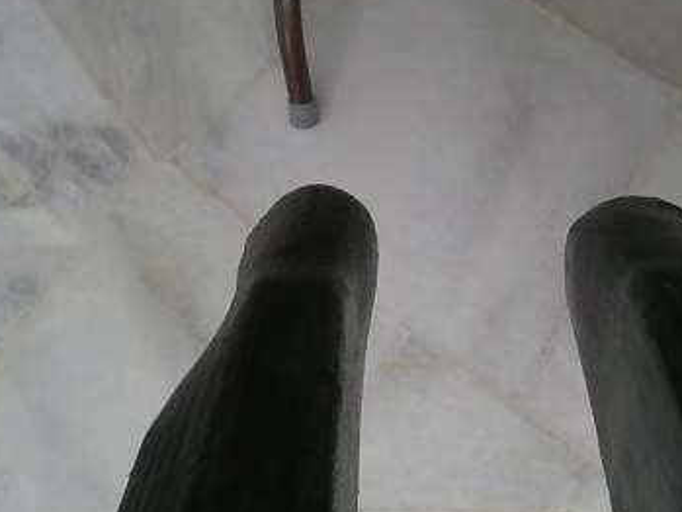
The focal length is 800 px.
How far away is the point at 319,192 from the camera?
10.2 cm

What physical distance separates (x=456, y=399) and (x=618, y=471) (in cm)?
57.5

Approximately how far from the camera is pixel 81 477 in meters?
0.738

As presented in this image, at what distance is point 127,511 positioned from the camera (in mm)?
70

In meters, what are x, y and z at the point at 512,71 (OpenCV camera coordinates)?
(0.139, -0.150, 0.634)

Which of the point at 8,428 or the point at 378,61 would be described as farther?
the point at 8,428

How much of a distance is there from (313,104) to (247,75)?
77 mm

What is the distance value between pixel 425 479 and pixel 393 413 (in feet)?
0.188

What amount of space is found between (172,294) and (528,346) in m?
0.305

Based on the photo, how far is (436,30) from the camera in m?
0.650

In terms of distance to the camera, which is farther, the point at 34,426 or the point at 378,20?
the point at 34,426

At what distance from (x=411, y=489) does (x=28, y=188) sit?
433 mm

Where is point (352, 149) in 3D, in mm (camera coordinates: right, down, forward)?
(10, -90, 668)

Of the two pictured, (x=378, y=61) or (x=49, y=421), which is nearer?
(x=378, y=61)

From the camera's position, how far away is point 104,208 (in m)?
0.733

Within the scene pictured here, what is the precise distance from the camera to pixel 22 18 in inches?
30.05

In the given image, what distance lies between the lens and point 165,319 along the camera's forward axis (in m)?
0.714

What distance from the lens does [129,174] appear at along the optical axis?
72.7 cm

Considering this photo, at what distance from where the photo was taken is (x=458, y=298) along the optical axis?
644mm

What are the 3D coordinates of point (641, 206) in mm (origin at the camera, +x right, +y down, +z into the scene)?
(36, -6, 93)

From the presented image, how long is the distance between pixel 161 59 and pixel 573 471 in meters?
0.492
